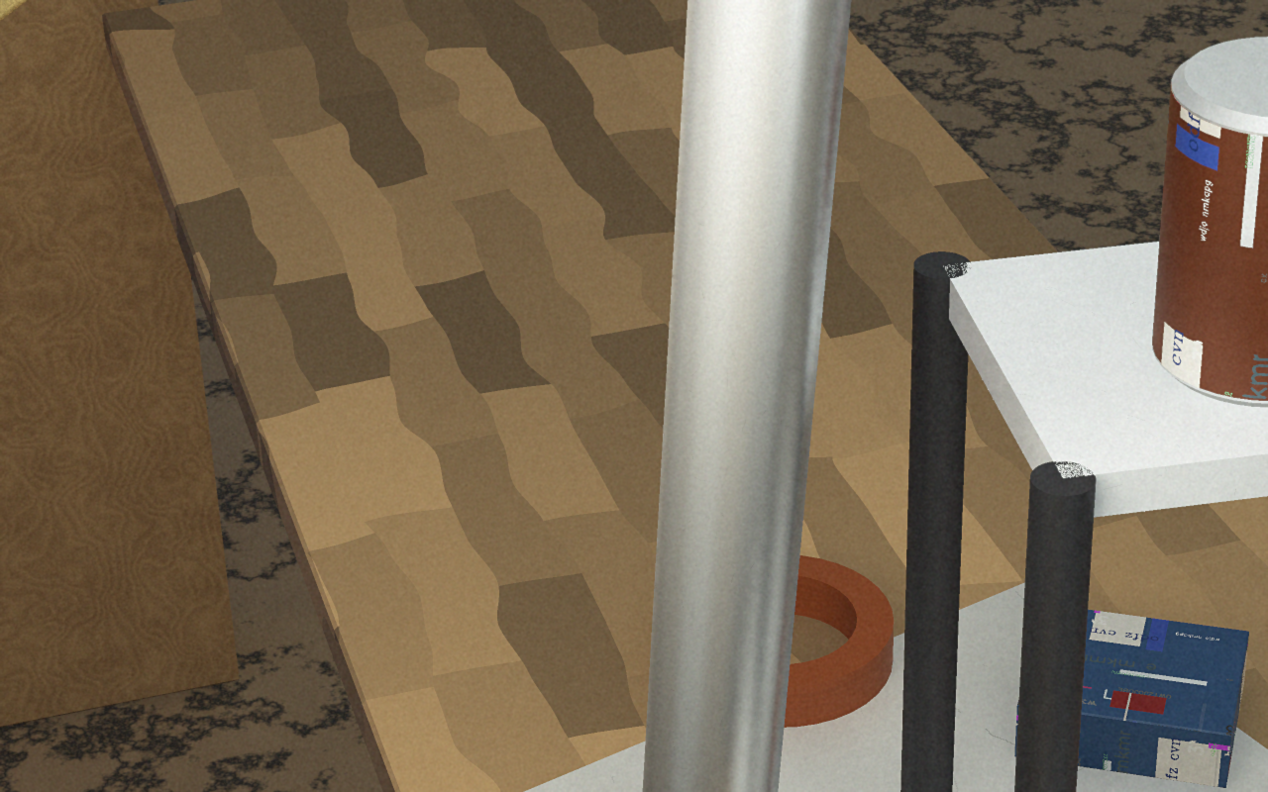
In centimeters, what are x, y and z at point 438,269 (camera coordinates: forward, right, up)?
(178.8, -12.0, 7.7)

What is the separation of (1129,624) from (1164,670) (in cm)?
3.9

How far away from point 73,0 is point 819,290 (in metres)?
1.436

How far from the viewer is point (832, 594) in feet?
4.738

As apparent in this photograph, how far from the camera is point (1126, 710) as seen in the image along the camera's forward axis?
4.388ft

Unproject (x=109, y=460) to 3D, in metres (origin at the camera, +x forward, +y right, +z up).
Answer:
(2.421, -0.435, -0.054)

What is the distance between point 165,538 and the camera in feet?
8.117

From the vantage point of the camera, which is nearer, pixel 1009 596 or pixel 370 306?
pixel 1009 596

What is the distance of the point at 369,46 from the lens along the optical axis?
2079 millimetres

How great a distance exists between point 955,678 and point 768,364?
13.54 inches

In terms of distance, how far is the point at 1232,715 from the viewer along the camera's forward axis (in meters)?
1.332

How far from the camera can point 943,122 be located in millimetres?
3502

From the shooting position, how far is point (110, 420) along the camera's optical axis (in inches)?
94.60

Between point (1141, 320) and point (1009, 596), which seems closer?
point (1141, 320)

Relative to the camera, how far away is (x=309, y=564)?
1518 mm

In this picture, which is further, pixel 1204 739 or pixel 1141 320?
pixel 1204 739

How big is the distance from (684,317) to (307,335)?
857mm

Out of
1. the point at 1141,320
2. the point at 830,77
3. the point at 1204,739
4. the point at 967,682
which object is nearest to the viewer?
the point at 830,77

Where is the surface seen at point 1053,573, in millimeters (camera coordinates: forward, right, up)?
(981, 141, -60)

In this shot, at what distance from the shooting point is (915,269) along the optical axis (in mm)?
1101

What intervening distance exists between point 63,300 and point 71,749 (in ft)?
1.347

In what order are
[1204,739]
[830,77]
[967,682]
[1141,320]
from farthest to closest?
[967,682]
[1204,739]
[1141,320]
[830,77]

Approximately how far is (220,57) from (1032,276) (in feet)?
3.570
